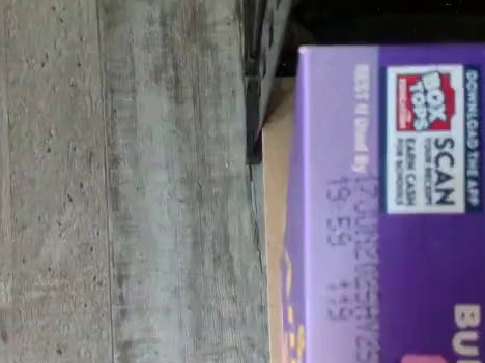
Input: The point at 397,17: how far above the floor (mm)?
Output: about 134 mm
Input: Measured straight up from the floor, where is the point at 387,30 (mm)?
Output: about 132 mm
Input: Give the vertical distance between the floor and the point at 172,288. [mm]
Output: about 0 mm
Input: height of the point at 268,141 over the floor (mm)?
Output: about 73 mm
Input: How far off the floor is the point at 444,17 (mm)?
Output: about 133 mm
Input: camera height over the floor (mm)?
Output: about 375 mm
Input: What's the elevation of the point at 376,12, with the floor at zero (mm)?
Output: about 135 mm
